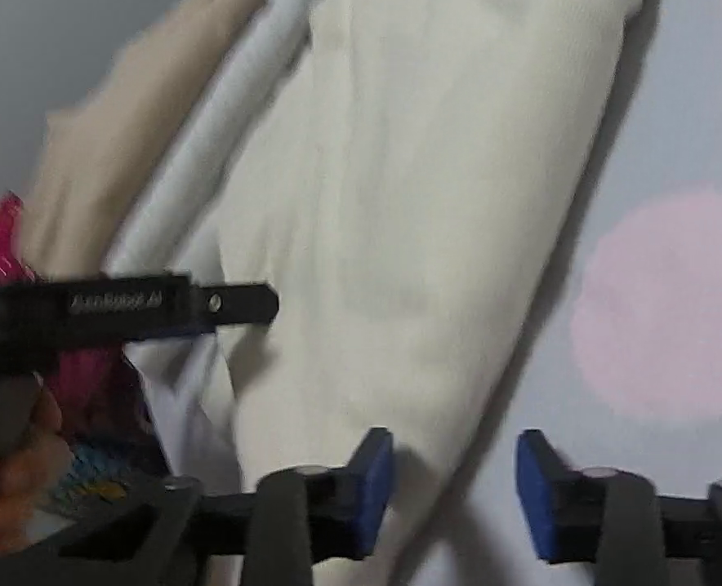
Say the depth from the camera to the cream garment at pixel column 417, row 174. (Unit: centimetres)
20.5

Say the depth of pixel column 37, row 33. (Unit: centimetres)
114.0

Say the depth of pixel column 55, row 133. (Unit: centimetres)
45.8

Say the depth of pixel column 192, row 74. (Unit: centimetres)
37.2

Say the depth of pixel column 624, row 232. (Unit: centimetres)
17.2

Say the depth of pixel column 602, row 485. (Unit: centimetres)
9.1

